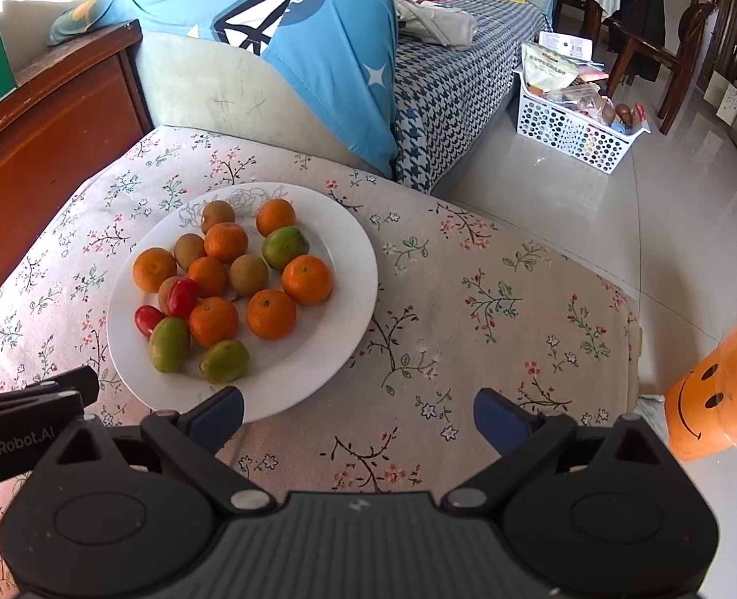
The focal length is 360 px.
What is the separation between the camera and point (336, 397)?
0.217m

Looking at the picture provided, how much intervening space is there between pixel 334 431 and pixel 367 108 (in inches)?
9.80

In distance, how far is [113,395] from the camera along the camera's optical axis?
20.8 centimetres

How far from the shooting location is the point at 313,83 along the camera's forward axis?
26.5cm

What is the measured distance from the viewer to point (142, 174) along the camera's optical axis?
13.16 inches

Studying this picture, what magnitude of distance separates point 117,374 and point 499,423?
0.248 metres

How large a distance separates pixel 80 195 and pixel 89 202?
0.107ft

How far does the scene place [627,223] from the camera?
0.824m

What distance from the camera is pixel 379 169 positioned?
344mm

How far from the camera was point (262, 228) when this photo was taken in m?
0.260

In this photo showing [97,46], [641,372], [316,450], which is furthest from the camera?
[641,372]

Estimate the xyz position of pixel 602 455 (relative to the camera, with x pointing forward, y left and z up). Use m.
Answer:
(0.062, -0.050, -0.033)

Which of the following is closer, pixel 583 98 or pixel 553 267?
pixel 553 267

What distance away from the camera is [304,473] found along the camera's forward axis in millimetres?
190

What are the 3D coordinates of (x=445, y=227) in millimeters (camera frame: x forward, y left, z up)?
(287, -62, 57)

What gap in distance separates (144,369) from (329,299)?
0.134m

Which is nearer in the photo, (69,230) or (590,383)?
(590,383)

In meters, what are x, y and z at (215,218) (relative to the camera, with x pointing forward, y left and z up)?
(0.260, 0.116, 0.062)

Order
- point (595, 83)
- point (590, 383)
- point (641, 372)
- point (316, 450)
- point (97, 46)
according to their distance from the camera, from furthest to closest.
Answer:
point (595, 83) > point (641, 372) > point (97, 46) > point (590, 383) > point (316, 450)

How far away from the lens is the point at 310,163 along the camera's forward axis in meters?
0.321

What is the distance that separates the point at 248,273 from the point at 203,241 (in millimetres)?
52

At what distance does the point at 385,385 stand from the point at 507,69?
36.83 inches
